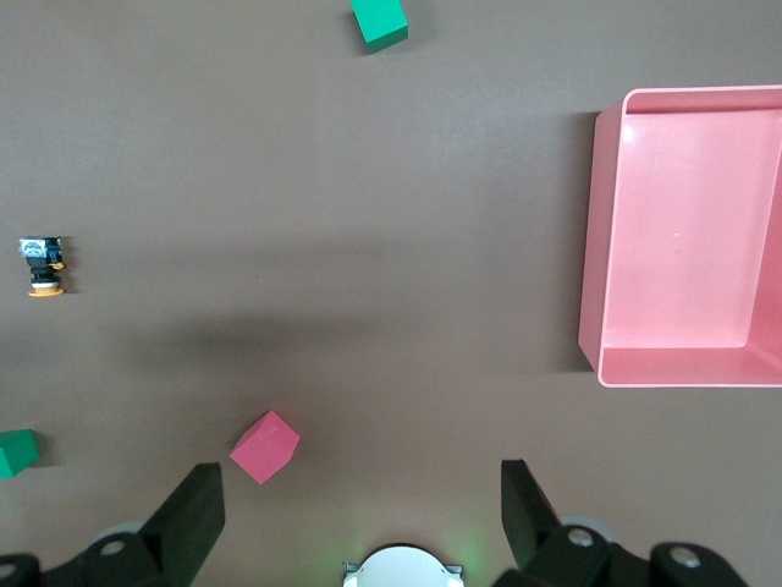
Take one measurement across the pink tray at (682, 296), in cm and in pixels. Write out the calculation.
Physical span ~ 32.8 cm
Edge pixels: (680, 89), (680, 385)
Span in the image = 385 - 89 = 296 px
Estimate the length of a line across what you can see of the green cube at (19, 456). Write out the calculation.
Physical span ~ 6.0 cm
Edge pixels: (19, 431), (19, 472)
Span in the image = 472 - 431 = 41 px
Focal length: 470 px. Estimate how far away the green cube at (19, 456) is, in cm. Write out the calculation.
Depth = focal length * physical span / span in the image = 470 * 6.0 / 41 = 68.8 cm
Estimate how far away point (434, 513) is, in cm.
71.7
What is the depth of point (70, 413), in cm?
70.5
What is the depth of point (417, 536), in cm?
73.0
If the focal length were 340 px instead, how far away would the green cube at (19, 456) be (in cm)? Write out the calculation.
Depth = focal length * physical span / span in the image = 340 * 6.0 / 41 = 49.8 cm
